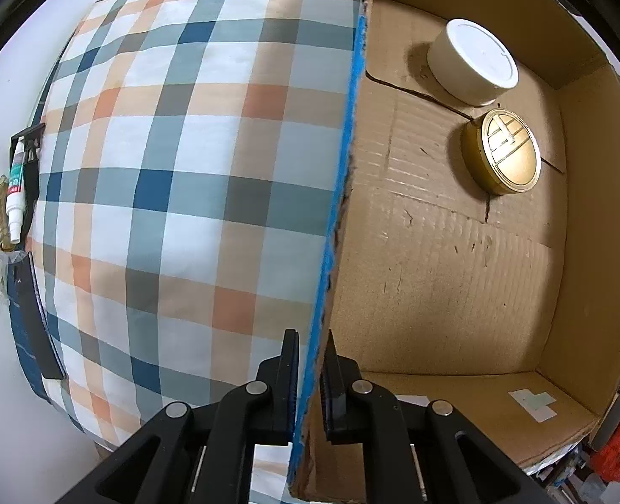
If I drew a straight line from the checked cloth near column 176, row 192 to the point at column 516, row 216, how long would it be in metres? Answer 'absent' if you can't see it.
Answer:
The distance is about 0.265m.
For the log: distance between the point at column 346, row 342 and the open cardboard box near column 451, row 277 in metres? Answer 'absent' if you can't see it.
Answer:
Around 0.088m, point to point.
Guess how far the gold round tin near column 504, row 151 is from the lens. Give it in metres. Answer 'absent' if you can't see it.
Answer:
The gold round tin near column 504, row 151 sits about 0.135m away.
